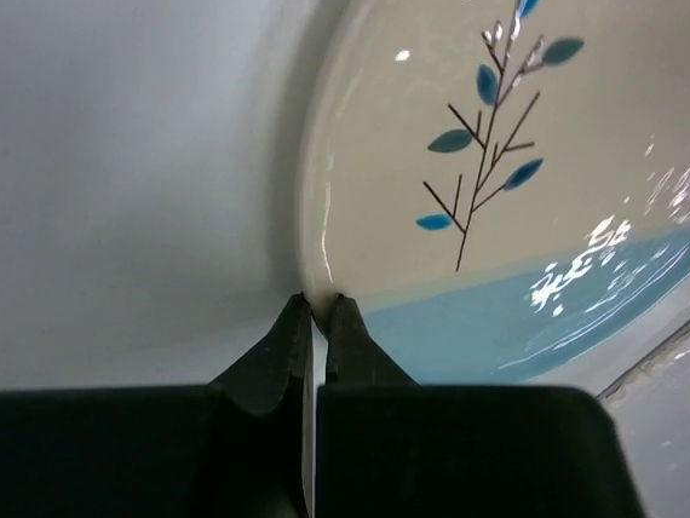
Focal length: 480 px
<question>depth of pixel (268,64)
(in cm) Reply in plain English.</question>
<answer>Close to 10.9 cm.</answer>
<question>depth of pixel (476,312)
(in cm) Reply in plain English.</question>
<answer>Close to 18.5 cm.</answer>
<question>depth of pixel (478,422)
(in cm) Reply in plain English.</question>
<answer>Close to 3.3 cm.</answer>
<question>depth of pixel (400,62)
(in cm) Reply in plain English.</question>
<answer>Close to 11.5 cm.</answer>
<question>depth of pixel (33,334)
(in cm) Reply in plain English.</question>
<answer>Close to 12.7 cm.</answer>
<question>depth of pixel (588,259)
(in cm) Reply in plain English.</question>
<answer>Close to 19.3 cm.</answer>
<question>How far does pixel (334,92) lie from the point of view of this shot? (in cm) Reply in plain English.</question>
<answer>About 11.5 cm from the camera.</answer>
